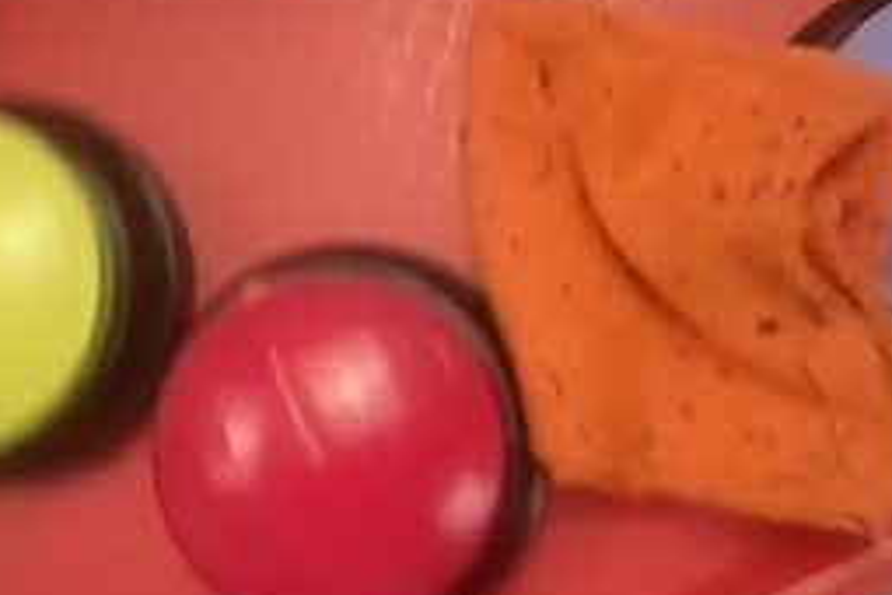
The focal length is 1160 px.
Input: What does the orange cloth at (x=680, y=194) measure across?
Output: about 8.4 centimeters
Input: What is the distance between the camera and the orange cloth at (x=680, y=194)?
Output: about 22.9 centimeters
